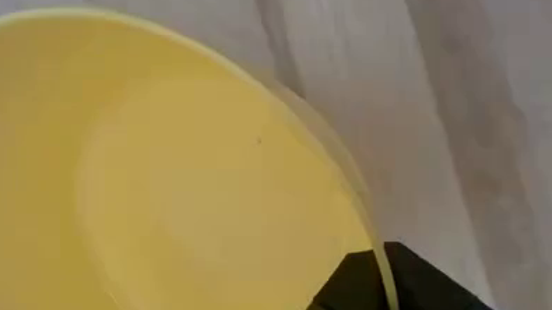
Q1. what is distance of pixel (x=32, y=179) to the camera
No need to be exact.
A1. 14 centimetres

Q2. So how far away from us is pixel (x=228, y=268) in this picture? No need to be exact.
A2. 14 centimetres

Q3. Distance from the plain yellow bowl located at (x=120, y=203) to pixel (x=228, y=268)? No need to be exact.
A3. 4 centimetres

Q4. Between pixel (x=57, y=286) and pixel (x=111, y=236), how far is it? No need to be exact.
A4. 2 centimetres

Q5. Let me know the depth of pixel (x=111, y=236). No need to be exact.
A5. 14 centimetres

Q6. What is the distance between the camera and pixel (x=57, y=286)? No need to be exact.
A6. 14 centimetres

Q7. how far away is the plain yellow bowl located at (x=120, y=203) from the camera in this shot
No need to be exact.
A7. 14 centimetres

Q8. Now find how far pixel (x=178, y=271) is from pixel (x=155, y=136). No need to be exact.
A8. 4 centimetres

